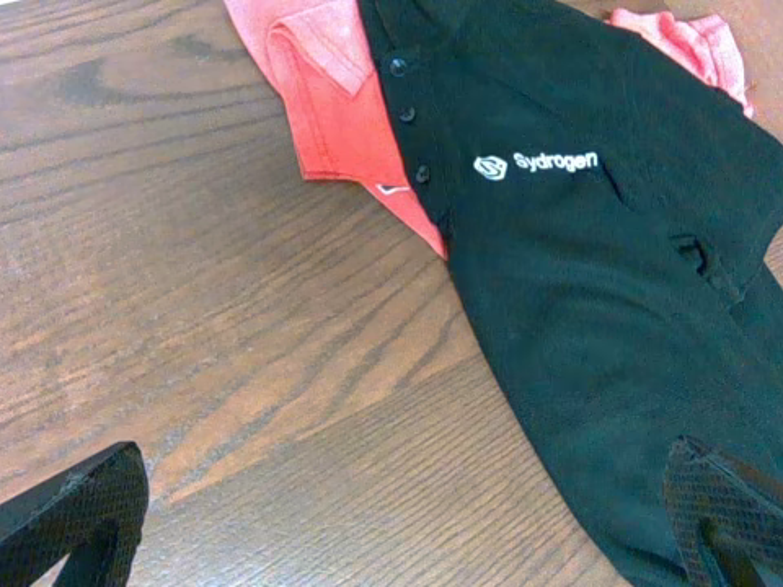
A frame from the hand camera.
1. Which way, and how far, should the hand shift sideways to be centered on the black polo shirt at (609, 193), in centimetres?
right by 13.9 centimetres
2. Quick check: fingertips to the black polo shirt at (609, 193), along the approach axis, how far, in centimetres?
roughly 28.1 centimetres
